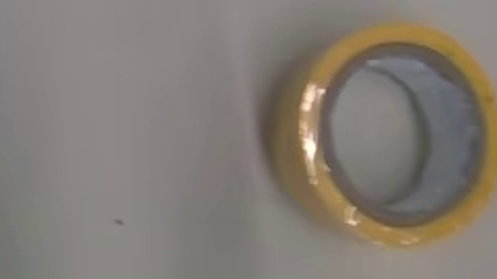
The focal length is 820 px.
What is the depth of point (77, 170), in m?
0.16
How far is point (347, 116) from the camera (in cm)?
16.9
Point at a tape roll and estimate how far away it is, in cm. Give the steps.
Location: (454, 100)
Opposite edges: (386, 25), (386, 242)
Span in the image = 242 - 25 = 217 px
Actual span ≈ 4.3 cm
Distance from the camera = focal length × actual span / span in the image = 820 × 4.3 / 217 = 16.2 cm
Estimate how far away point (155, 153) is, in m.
0.16
